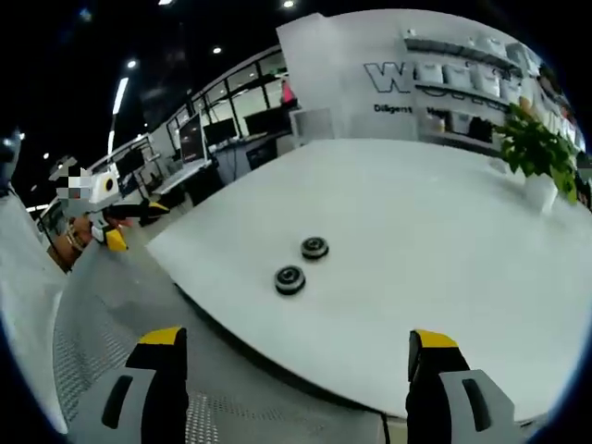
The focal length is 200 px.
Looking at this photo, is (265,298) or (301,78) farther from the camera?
(301,78)

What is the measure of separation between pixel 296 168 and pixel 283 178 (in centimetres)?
8.3

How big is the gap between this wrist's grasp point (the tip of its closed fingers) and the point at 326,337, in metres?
0.09

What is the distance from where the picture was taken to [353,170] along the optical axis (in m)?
0.55

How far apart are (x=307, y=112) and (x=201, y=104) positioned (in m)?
3.73

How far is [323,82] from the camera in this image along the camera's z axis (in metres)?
1.92

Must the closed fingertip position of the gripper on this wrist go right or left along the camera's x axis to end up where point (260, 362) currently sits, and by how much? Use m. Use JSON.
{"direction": "left", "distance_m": 0.047}

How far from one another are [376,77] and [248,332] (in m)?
2.80

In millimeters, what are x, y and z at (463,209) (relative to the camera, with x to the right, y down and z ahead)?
(372, -61, 320)

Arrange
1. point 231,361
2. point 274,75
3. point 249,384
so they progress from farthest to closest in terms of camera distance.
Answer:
point 274,75, point 231,361, point 249,384

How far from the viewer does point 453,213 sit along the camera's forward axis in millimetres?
316

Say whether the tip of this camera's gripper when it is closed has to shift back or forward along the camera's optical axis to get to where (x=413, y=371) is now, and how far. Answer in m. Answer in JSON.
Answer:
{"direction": "back", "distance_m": 0.062}

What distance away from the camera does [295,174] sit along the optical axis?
0.60 m

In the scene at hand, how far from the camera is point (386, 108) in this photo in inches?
76.07

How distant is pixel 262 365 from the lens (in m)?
0.18

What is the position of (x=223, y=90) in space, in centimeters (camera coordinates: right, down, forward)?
(-164.0, -320.8, 316.8)

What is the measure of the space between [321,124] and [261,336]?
196.9 cm

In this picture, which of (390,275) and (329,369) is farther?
(390,275)

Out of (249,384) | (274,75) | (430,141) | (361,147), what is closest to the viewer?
(249,384)

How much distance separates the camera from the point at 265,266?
29.5 centimetres

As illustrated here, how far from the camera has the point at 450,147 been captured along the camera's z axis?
2.421ft

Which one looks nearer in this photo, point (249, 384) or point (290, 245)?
point (249, 384)

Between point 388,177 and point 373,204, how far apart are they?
168 millimetres

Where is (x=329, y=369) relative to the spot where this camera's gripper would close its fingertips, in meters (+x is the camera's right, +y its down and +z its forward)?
(0.028, 0.072, 0.037)

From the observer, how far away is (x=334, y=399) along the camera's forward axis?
0.467 ft

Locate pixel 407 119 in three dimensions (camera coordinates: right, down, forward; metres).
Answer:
(0.709, -0.759, 0.959)

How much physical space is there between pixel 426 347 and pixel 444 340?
0.55 inches
